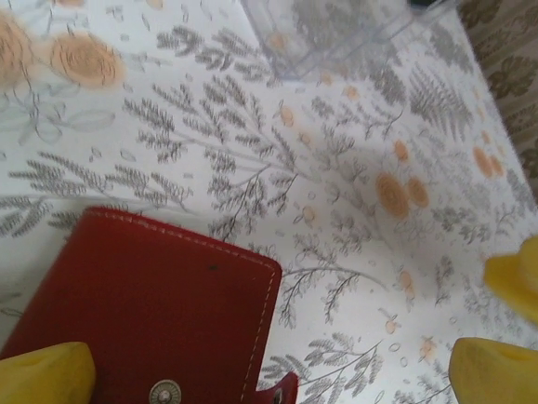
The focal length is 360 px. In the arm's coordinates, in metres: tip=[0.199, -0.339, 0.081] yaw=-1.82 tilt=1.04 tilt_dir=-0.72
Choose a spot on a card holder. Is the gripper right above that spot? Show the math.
Card holder: pixel (150, 316)
Going straight down, the gripper lands at: (223, 362)
Error right in the image ≈ -0.022 m
Error up in the image ≈ 0.013 m
Image right, in the arm's axes = (cos(yaw), sin(yaw)) = (cos(-1.82), sin(-1.82)) = (-0.247, -0.969)
Image up, in the arm's axes = (-sin(yaw), cos(yaw)) = (0.969, -0.247)
Move = error right · image right + error up · image up = -0.022 · (-0.247, -0.969) + 0.013 · (0.969, -0.247) = (0.018, 0.018) m
Target = tip + move = (0.199, -0.339) + (0.018, 0.018) = (0.217, -0.321) m
Length of the move = √(0.018² + 0.018²) = 0.025 m
Lined up (within 0.02 m)? 0.025 ≥ 0.02, so no
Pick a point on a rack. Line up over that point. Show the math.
Rack: pixel (336, 42)
Going straight down, the gripper lands at: (223, 362)
Error right in the image ≈ 0.120 m
Error up in the image ≈ 0.261 m
Image right, in the arm's axes = (cos(yaw), sin(yaw)) = (cos(-1.82), sin(-1.82)) = (-0.247, -0.969)
Image up, in the arm's axes = (-sin(yaw), cos(yaw)) = (0.969, -0.247)
Move = error right · image right + error up · image up = 0.120 · (-0.247, -0.969) + 0.261 · (0.969, -0.247) = (0.223, -0.181) m
Target = tip + move = (0.199, -0.339) + (0.223, -0.181) = (0.422, -0.520) m
Length of the move = √(0.223² + (-0.181)²) = 0.287 m
Lined up before the move (within 0.02 m)? 0.287 ≥ 0.02, so no
